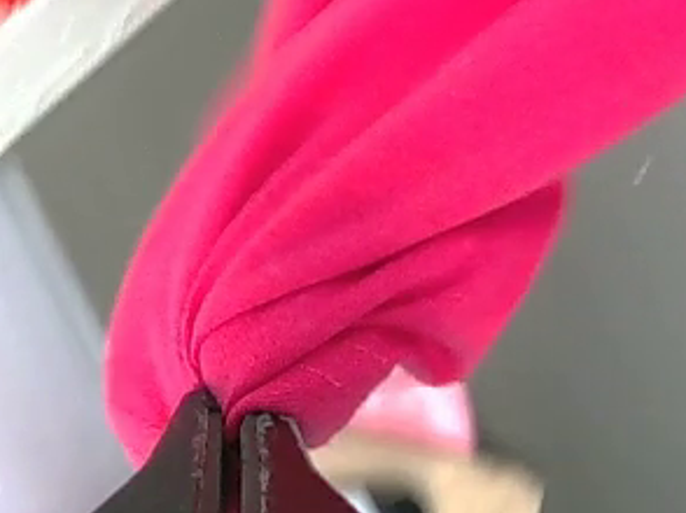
The surface at (40, 164) is at a depth of 573 millimeters.
From the viewpoint of this photo, the surface at (453, 117) is 145 millimeters away.
The image puts the surface at (551, 406) at a depth of 453 millimeters.
Of the surface at (108, 211) and the surface at (318, 138), the more remote from the camera is the surface at (108, 211).
The camera is separated from the surface at (379, 336) by 146 millimeters.
The surface at (208, 367) sits 133 millimeters from the camera.
